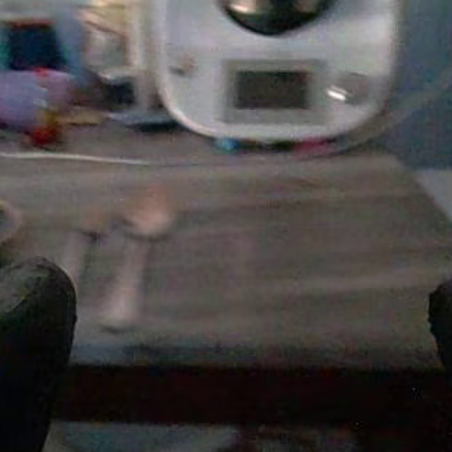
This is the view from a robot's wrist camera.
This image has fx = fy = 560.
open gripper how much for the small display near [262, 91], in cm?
4.7 cm.
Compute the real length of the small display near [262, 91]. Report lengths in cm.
8.7 cm.
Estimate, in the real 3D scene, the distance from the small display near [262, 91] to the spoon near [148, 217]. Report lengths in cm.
26.1 cm.
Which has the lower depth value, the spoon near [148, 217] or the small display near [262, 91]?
The spoon.
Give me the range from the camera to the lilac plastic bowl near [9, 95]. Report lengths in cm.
75.2 cm.
